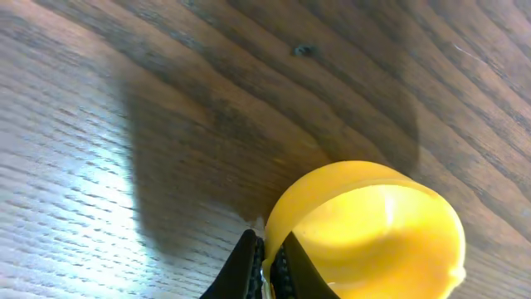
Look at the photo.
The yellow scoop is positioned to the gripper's right.
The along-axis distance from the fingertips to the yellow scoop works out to 0.010 meters.
